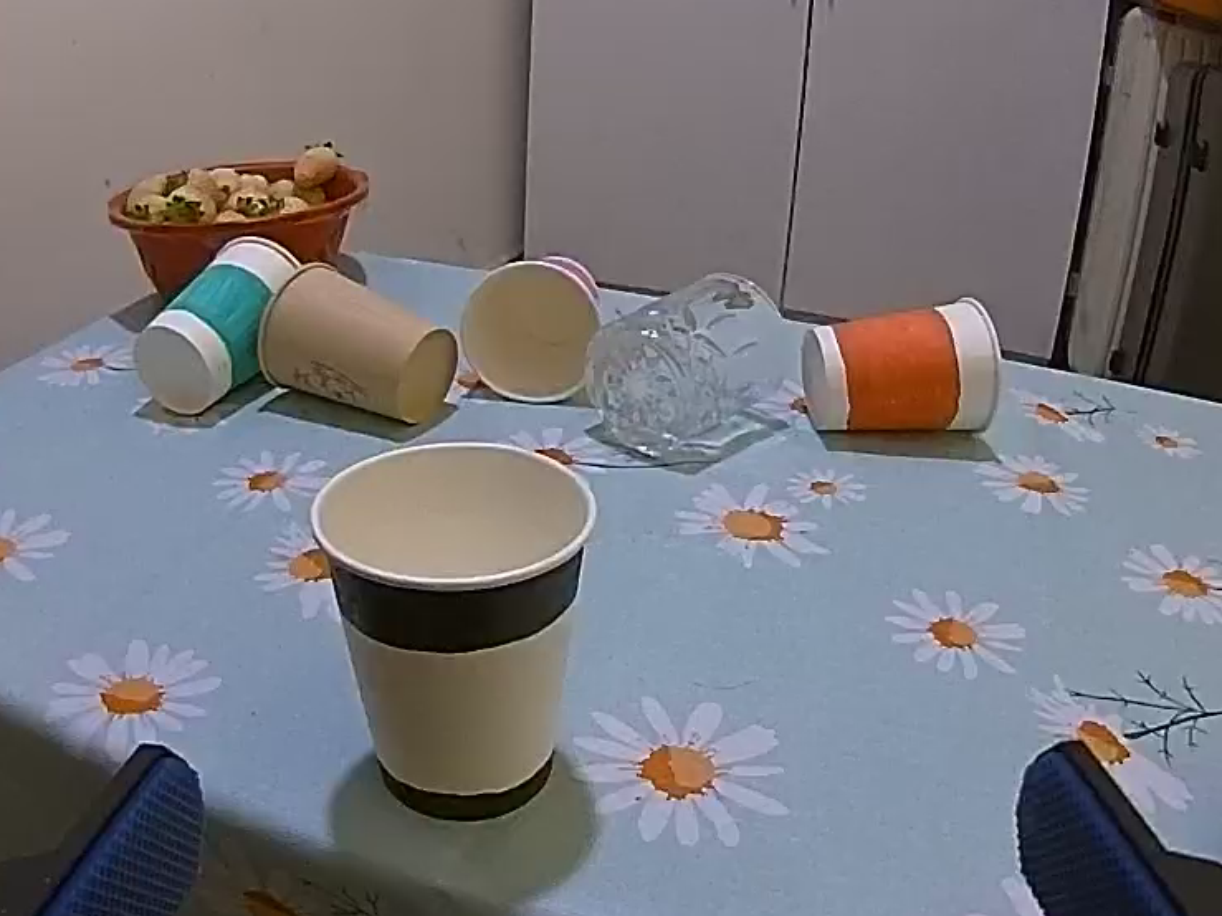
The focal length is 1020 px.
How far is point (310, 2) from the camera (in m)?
1.167
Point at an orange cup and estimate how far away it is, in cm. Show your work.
Location: (905, 369)
Endpoints: (900, 312), (904, 435)
Span in pixels = sqrt((904 - 900)**2 + (435 - 312)**2) = 123 px
True span ~ 6.4 cm
Depth = focal length * true span / span in pixels = 1020 * 6.4 / 123 = 53.1 cm
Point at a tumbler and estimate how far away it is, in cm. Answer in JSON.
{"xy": [675, 369], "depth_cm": 47.5}
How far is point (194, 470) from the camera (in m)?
0.457
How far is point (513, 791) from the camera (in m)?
0.282
